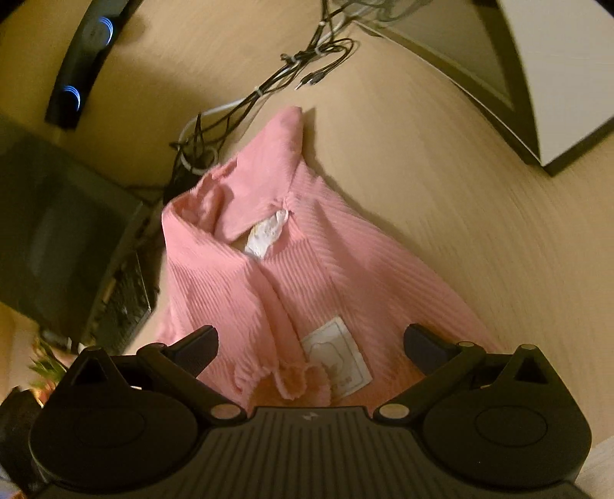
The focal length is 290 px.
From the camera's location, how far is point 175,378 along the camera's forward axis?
6.6cm

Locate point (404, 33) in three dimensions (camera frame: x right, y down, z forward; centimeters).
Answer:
(8.1, -19.9, 18.2)

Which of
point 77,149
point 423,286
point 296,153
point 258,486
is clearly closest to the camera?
point 258,486

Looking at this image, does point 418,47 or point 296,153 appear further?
point 296,153

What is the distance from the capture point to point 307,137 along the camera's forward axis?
0.998 feet

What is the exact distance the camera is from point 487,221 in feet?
0.50

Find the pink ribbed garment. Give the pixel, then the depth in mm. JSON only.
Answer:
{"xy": [292, 269], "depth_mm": 218}

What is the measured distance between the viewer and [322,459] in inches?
1.69

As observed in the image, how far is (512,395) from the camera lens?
0.05m

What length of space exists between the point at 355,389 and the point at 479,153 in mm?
178

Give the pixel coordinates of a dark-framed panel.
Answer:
(480, 65)

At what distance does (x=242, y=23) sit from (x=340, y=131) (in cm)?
27.1

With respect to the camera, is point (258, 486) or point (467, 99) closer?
point (258, 486)

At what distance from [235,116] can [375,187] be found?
34.3 cm

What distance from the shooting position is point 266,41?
0.35 meters

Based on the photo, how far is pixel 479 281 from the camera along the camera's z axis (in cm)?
14.8

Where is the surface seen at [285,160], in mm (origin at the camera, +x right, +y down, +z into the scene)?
(-26, -100, 273)

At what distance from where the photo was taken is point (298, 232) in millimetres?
226

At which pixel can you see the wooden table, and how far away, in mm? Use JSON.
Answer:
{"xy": [441, 192], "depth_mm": 180}

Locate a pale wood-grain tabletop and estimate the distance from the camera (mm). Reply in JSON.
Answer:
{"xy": [441, 161], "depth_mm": 185}

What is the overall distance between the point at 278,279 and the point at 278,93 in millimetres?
326
